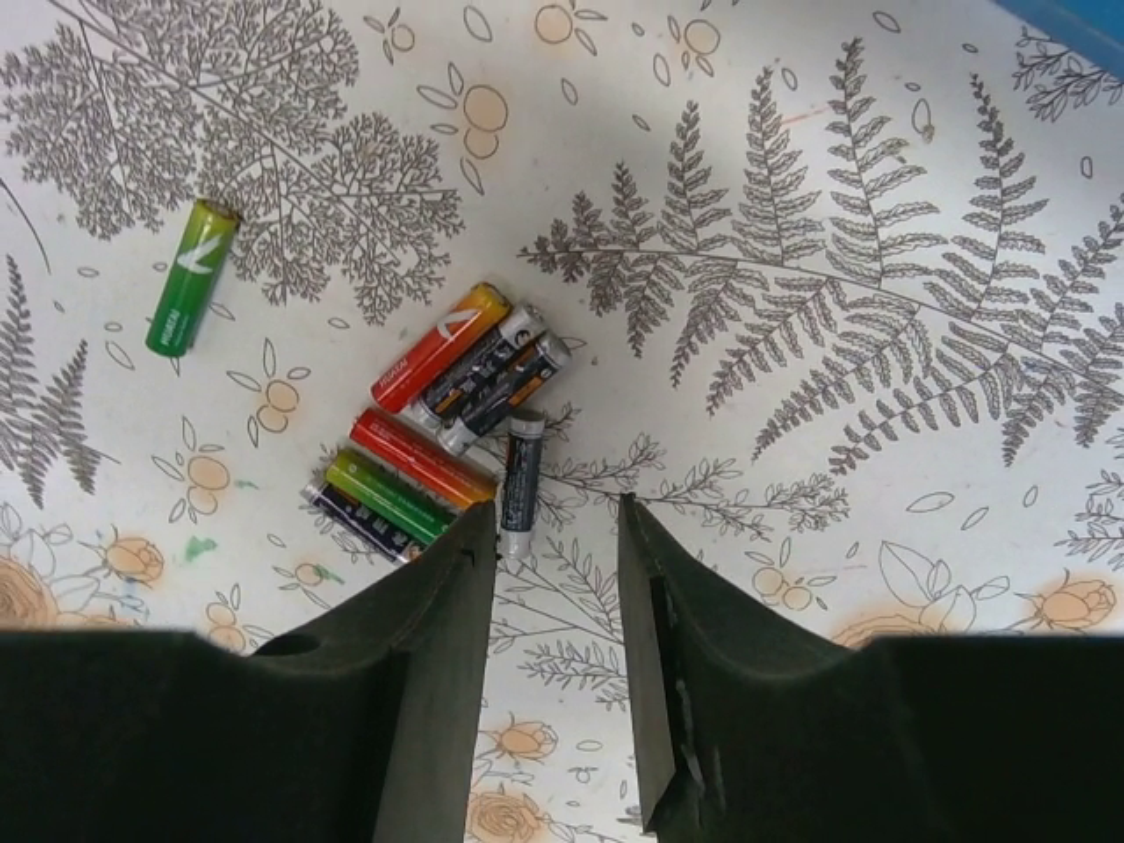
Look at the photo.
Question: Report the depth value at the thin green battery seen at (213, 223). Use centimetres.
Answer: 17.0 cm.

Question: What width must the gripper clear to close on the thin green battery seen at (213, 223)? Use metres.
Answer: 0.011 m.

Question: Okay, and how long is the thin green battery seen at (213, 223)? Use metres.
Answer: 0.044 m.

